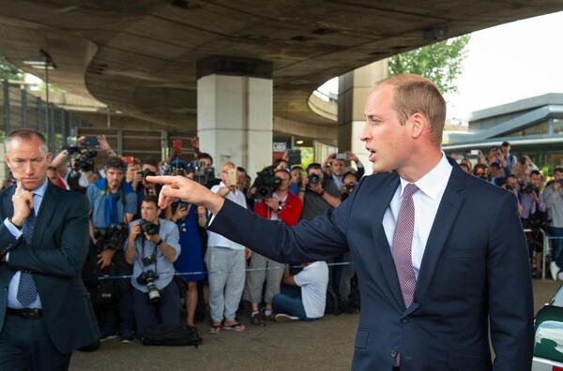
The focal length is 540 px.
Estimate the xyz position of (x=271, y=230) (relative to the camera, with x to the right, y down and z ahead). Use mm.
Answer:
(-45, 206, 2461)

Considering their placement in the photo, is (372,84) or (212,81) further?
(372,84)

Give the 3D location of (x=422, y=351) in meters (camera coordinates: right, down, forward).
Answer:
(0.53, 0.62, 2.03)

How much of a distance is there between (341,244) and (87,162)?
6354 mm

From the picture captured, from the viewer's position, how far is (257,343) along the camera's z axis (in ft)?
22.9

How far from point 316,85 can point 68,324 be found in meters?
20.7

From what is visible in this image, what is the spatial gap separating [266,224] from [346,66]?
646 inches

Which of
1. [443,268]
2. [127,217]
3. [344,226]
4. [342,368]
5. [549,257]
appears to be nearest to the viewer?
[443,268]

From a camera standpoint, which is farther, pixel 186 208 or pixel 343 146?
pixel 343 146

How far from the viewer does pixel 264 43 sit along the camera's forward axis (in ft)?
47.6

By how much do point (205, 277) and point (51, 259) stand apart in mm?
4783

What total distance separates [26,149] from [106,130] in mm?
16194

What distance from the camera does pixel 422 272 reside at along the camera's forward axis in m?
2.05

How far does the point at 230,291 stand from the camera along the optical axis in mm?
7629

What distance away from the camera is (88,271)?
6484 mm

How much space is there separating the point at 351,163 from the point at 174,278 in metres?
15.2

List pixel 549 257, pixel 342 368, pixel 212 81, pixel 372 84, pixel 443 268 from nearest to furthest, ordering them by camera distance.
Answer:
pixel 443 268, pixel 342 368, pixel 549 257, pixel 212 81, pixel 372 84

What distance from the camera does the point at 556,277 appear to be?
11000 millimetres

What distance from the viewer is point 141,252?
703 cm

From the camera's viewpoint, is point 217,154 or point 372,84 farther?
point 372,84

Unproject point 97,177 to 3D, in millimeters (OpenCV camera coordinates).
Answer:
(-3240, -140, 9555)

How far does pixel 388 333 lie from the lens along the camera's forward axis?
2.11m

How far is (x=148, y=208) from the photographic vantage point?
685cm
